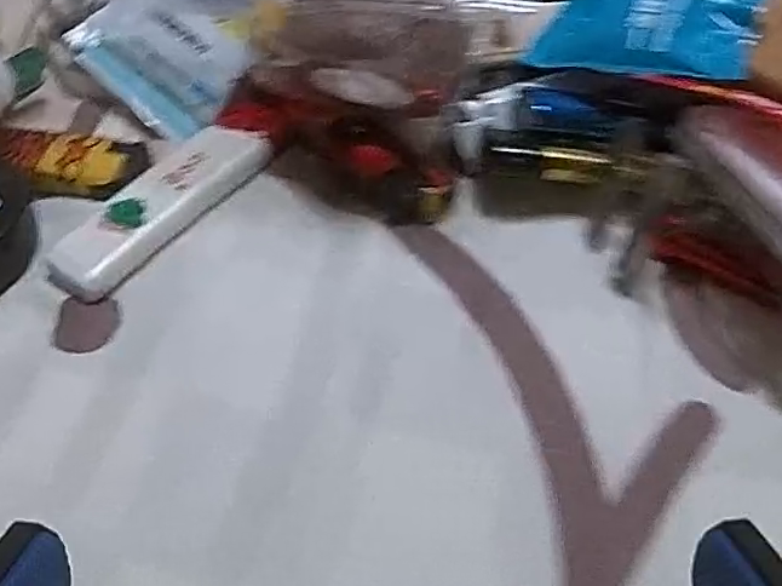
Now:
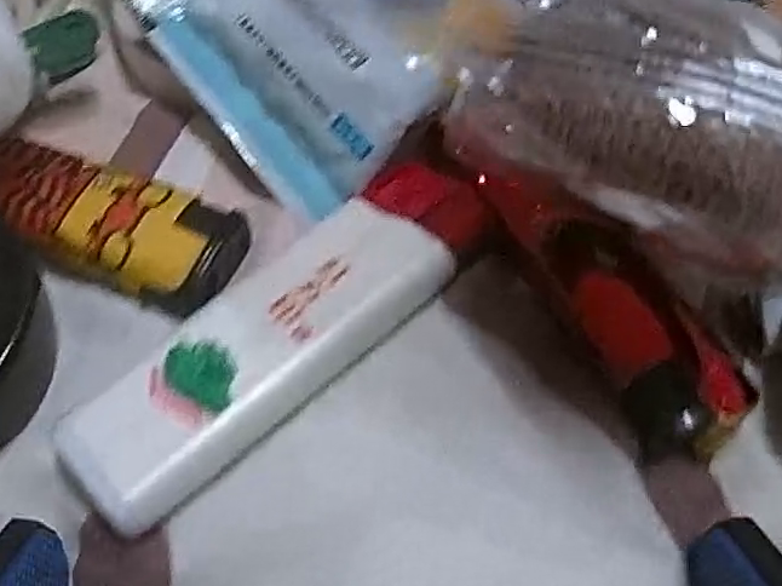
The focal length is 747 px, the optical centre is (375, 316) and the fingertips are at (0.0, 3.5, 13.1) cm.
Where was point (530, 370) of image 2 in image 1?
[324, 198]
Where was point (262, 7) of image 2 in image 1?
[144, 30]
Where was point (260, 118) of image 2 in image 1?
[151, 92]
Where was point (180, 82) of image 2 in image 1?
[100, 83]
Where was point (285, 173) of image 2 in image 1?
[168, 121]
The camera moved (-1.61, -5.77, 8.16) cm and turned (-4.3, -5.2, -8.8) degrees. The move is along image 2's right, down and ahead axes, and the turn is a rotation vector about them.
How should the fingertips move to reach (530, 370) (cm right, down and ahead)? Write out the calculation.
In image 1: (324, 198)
Lens distortion: small
Without the rotation = (324, 198) rotated by (4.3, 5.2, 8.8) degrees = (415, 139)
Disparity in y = 139 − 370 = -231 px
Pixels from centre = 139 − 316 = -177 px
Depth = (focal length × move down − pixels from centre × move ahead) / disparity = (747 × (-5.77) − (-177) × 8.16) / (-231) = (-4310.19 − (-1444.32)) / (-231) = -2865.87 / (-231) = 12.4 cm
Right of the camera = (x − centre x) × depth / focal length = (530 − 375) × 12.4 / 747 = 2.6 cm
Down from the camera = (y − centre y) × depth / focal length = (370 − 316) × 12.4 / 747 = 0.9 cm
Offset = (right, down, depth) − fingertips = (2.6, 0.9, 12.4) − (0.0, 3.5, 13.1) = (2.6, -2.6, -0.7) cm
Between the fingers? no
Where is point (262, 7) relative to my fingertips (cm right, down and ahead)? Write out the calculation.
In image 1: (144, 30)
Lens distortion: too large to triangulate
Depth ≈ 13.8 cm
Right of the camera ≈ -2.2 cm
Down from the camera ≈ -6.1 cm
Offset = (right, down, depth) − fingertips = (-2.2, -6.1, 13.8) − (0.0, 3.5, 13.1) = (-2.2, -9.6, 0.7) cm
Between the fingers? no
